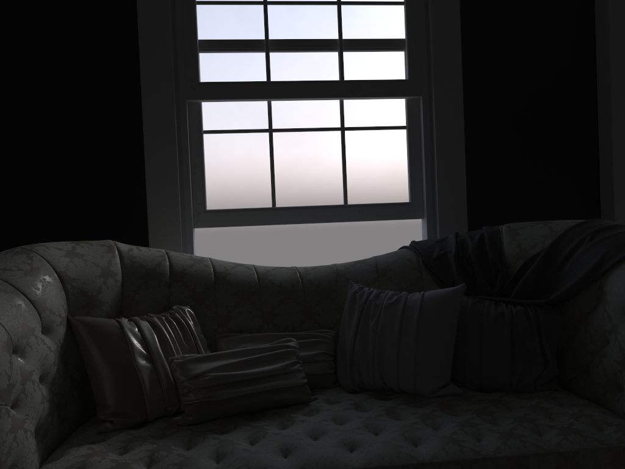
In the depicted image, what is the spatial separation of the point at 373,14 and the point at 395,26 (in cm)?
14

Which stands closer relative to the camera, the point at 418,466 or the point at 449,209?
the point at 418,466

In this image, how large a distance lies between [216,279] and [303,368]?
2.07 ft

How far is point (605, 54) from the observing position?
131 inches

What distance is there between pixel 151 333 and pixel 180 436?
47cm

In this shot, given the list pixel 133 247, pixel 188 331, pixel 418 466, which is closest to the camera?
pixel 418 466

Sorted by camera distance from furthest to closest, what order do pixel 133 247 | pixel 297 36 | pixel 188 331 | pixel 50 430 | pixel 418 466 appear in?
pixel 297 36
pixel 133 247
pixel 188 331
pixel 50 430
pixel 418 466

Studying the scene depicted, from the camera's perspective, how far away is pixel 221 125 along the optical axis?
3.14m

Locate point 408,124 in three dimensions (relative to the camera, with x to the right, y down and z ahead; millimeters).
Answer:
(572, -724, 3240)

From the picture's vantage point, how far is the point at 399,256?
271 centimetres

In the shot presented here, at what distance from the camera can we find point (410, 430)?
1.82 metres

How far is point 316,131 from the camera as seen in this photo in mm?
3203

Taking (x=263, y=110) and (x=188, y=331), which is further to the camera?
(x=263, y=110)

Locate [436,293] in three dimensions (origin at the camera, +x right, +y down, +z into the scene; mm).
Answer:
(525, 204, 2299)

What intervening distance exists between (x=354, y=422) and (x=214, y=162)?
1.80 metres

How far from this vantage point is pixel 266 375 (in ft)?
6.78

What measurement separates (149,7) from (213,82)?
0.52 m

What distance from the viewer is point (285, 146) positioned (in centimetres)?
318

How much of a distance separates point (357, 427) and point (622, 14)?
301 centimetres

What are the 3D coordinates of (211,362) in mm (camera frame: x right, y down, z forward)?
(-387, 448, 2071)

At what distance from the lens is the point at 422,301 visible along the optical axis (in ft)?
7.50

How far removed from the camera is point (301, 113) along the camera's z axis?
10.5ft

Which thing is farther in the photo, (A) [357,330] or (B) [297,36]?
(B) [297,36]
